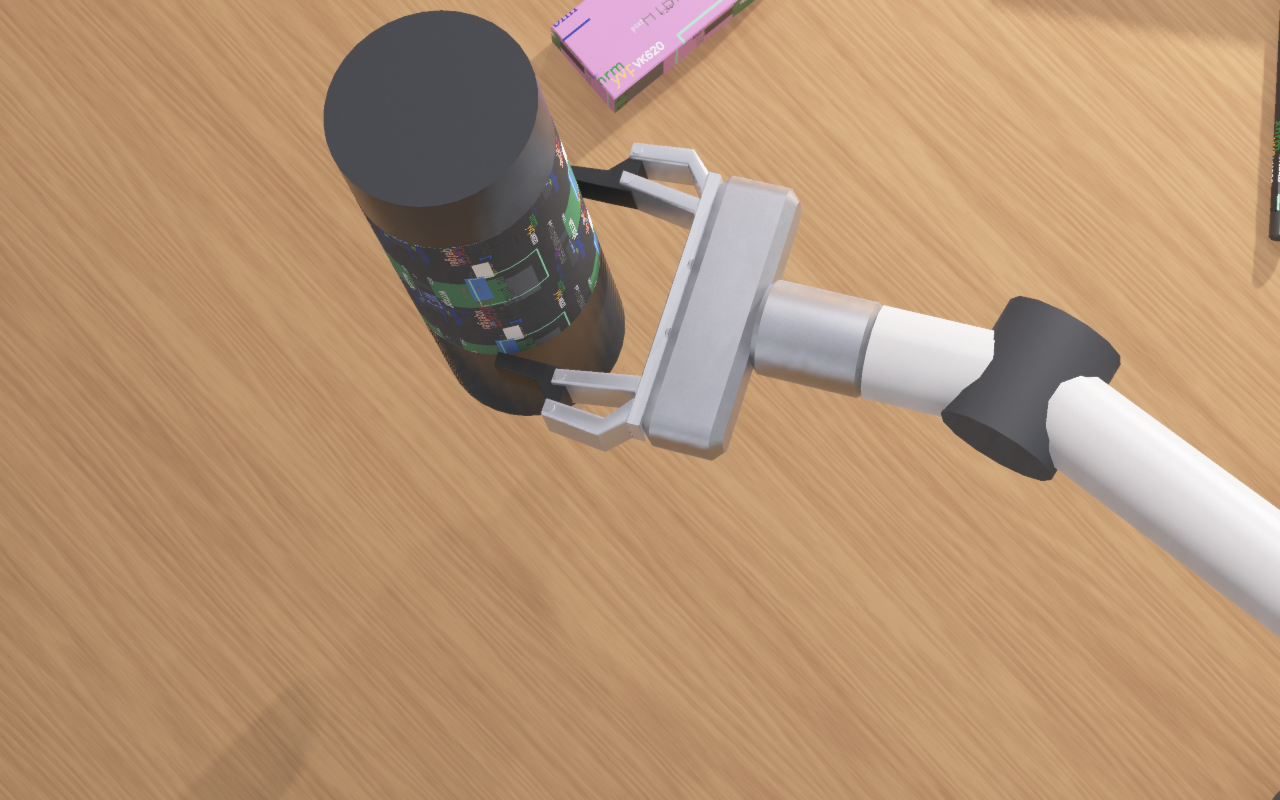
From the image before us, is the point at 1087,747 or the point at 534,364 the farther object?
the point at 1087,747

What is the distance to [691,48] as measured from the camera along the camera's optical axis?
4.849ft

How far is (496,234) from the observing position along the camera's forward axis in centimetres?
112.7

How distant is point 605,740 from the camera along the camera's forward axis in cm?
141.2

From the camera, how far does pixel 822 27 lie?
4.877ft

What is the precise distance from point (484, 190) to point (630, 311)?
1.215ft

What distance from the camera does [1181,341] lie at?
4.764 feet

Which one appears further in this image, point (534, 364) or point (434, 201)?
point (534, 364)

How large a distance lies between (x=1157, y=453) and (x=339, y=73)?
370mm

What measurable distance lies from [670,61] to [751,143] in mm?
61

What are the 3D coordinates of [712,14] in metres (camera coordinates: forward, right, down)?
(1.461, 0.038, -0.204)

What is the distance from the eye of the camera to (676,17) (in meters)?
1.461

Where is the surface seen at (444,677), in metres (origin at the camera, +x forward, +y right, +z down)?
(1.419, -0.100, 0.142)

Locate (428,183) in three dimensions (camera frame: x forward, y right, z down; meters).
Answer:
(1.095, -0.084, -0.086)

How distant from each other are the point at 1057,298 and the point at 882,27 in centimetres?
17.4

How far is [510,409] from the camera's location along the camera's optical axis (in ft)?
4.266

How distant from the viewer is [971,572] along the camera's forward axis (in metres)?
1.428

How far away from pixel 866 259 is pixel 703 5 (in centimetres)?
16.0

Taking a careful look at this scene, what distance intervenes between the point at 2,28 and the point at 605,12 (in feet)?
1.069

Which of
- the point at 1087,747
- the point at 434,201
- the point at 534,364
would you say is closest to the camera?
the point at 434,201

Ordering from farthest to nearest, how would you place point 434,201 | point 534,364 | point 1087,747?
point 1087,747 > point 534,364 > point 434,201

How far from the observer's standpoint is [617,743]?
1.412 metres

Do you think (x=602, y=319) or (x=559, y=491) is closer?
(x=602, y=319)
